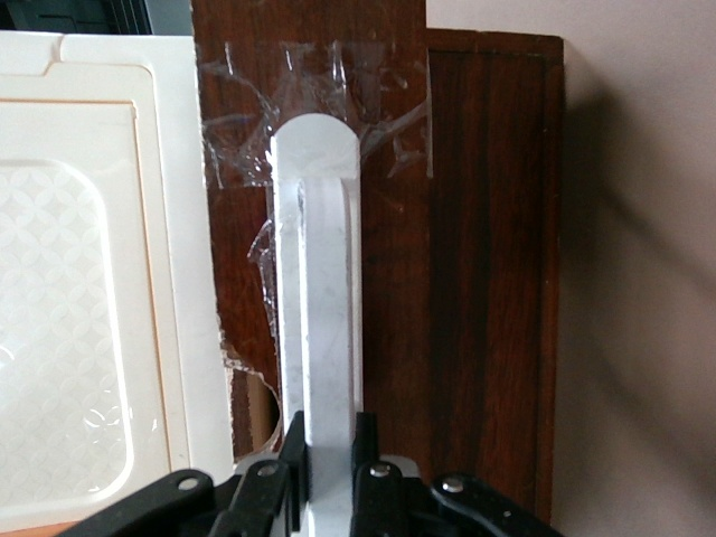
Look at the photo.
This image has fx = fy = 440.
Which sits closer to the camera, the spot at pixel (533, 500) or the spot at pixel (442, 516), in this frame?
The spot at pixel (442, 516).
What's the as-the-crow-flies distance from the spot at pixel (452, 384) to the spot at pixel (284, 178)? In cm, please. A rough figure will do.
19 centimetres.
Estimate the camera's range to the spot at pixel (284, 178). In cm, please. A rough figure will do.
15 centimetres.
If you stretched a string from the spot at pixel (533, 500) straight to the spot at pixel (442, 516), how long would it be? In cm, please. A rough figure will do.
24 centimetres.
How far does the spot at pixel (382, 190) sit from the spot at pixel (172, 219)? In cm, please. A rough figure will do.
15 centimetres.
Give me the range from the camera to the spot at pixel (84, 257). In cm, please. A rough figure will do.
25 centimetres.
